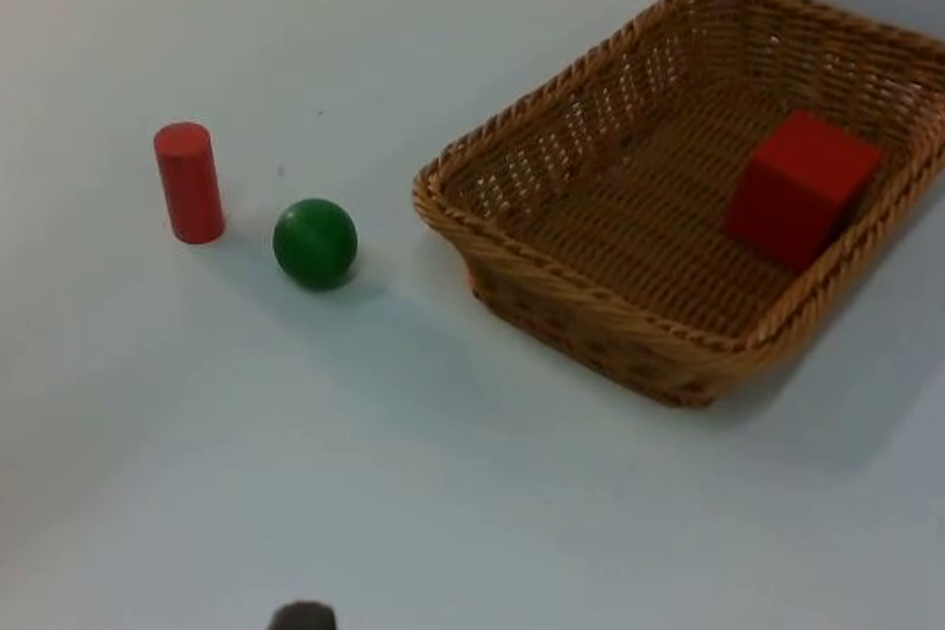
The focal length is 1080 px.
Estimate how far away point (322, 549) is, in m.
0.455
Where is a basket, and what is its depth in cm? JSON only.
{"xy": [583, 204], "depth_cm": 58.6}
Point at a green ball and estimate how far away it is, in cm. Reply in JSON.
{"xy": [314, 232], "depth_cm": 53.5}
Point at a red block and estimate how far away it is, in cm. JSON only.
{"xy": [802, 179], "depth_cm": 51.4}
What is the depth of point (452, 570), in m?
0.447
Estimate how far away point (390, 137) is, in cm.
64.8
